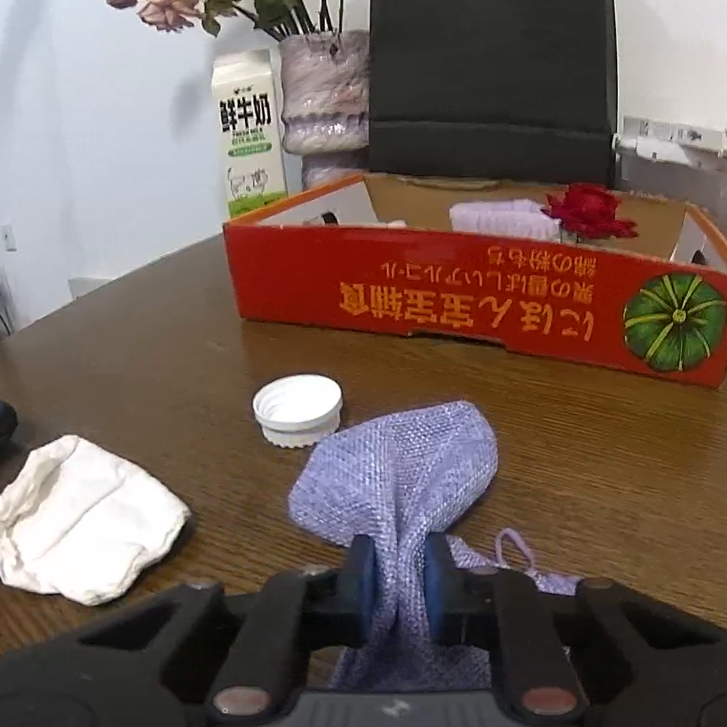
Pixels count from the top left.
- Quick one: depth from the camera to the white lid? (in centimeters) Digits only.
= 22.7
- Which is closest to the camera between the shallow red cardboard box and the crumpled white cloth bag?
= crumpled white cloth bag
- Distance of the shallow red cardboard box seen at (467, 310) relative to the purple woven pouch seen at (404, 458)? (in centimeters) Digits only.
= 15.0
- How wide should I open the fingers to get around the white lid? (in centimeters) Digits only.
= 3.9
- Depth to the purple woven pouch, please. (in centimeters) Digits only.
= 16.5
